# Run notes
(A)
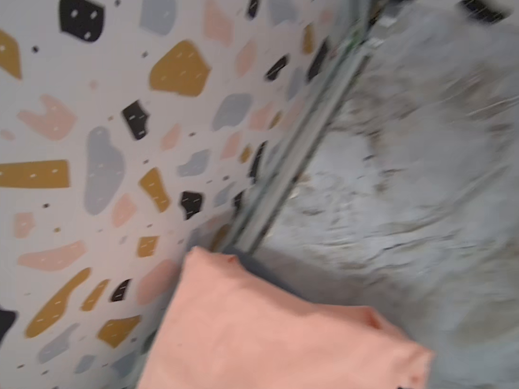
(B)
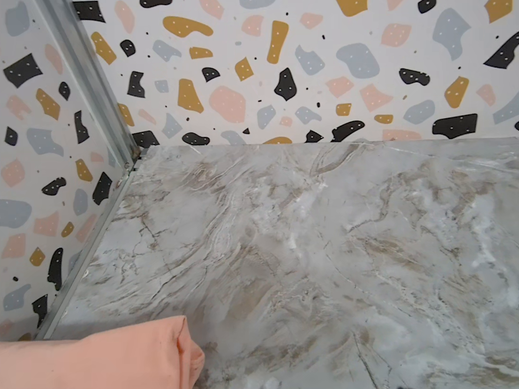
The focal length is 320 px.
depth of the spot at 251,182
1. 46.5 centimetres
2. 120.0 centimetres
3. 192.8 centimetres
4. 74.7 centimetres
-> 1
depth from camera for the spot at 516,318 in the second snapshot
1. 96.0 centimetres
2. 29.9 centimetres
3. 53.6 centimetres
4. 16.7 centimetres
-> 2
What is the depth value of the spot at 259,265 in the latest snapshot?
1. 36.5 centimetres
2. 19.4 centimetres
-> 1
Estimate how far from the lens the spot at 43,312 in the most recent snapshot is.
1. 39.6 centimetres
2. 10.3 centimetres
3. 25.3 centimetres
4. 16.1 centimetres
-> 1
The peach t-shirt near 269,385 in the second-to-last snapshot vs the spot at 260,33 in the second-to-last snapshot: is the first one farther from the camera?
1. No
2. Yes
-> 1
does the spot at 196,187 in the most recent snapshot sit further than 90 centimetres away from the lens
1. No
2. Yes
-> 1
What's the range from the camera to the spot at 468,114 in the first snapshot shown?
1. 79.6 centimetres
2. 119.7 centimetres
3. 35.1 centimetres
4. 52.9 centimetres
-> 3
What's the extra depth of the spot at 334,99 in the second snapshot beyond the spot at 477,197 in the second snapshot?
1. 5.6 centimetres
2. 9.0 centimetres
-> 2
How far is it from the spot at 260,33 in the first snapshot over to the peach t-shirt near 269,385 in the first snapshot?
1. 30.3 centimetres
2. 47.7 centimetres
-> 1
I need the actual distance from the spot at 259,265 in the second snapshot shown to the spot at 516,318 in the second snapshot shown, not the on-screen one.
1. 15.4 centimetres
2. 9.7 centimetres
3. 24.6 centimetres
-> 3
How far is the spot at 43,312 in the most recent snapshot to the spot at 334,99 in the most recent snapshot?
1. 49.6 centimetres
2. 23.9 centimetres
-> 1
